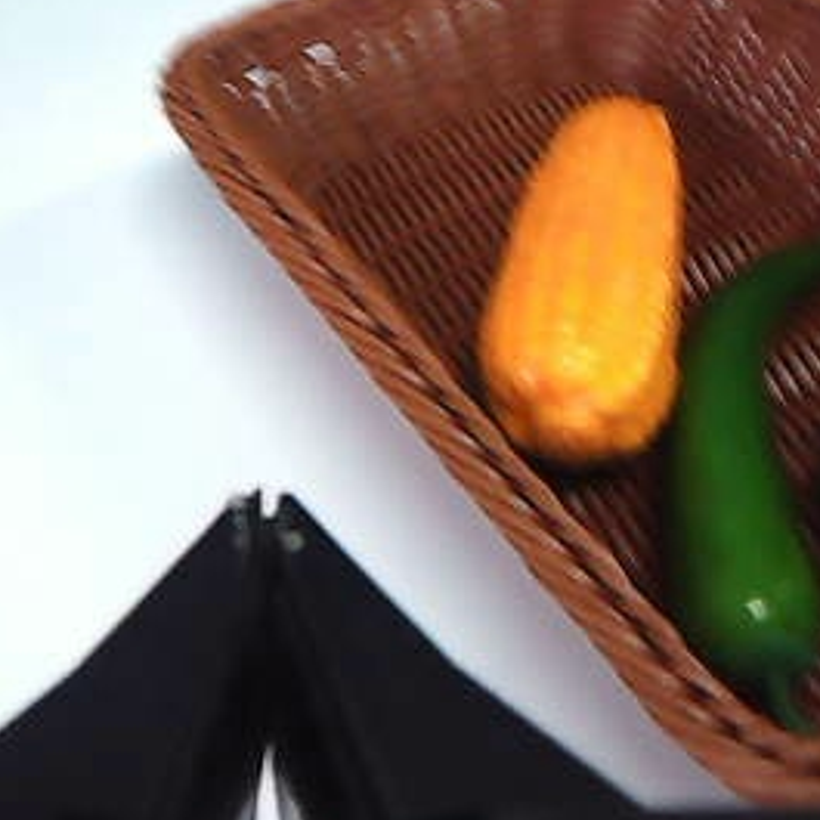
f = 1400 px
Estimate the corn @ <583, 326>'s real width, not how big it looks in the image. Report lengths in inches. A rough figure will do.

2 in

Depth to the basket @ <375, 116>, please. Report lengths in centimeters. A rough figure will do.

48 cm

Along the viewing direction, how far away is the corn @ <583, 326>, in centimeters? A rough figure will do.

34 cm

